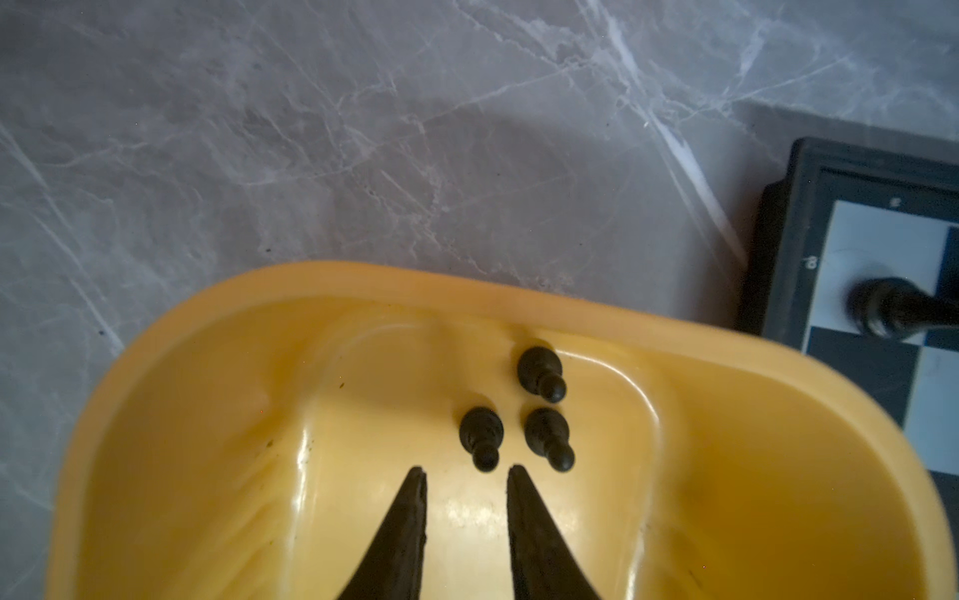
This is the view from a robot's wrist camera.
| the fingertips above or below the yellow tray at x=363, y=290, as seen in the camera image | below |
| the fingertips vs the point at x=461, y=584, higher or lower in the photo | higher |
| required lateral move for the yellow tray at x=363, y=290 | left |
